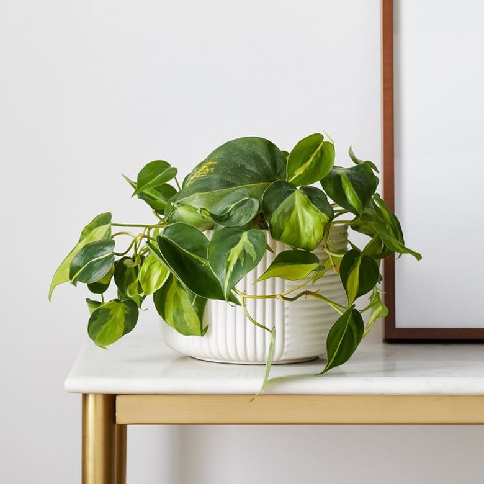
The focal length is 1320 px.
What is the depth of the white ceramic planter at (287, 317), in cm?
160.2
